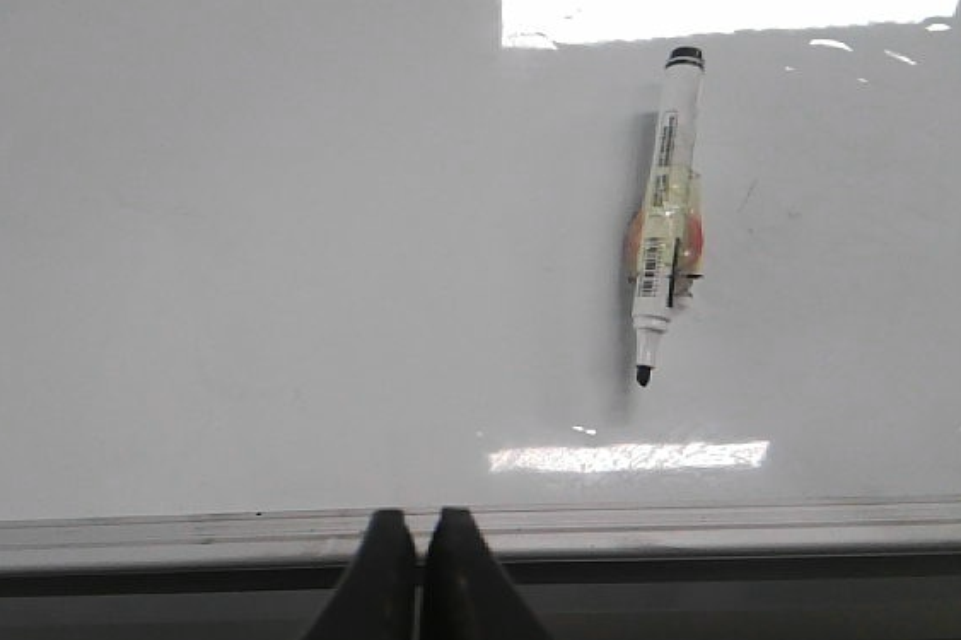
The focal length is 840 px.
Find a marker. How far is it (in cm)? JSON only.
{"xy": [668, 221], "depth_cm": 32.7}
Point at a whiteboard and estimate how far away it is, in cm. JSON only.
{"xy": [246, 236], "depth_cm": 35.2}
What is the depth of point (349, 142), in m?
0.36
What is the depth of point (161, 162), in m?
0.36
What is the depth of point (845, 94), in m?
0.36
